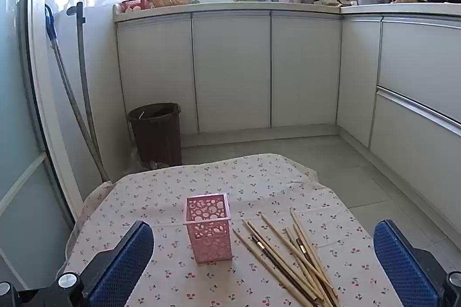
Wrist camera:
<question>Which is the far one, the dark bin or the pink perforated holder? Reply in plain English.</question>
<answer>The farther one is the dark bin.</answer>
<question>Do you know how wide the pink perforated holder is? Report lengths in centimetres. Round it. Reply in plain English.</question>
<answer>Probably around 7cm.</answer>
